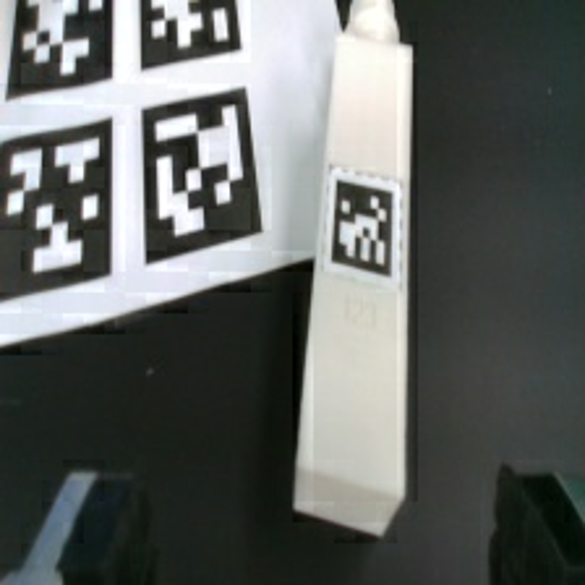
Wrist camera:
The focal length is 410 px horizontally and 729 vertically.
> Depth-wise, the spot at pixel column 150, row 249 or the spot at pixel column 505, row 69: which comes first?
spot at pixel column 150, row 249
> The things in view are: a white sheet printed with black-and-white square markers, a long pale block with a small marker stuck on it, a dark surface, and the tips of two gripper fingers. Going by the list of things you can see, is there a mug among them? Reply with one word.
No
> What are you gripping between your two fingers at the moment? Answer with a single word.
Nothing
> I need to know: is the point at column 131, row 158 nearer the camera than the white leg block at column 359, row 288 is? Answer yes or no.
No.
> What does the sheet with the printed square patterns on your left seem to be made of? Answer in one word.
Paper
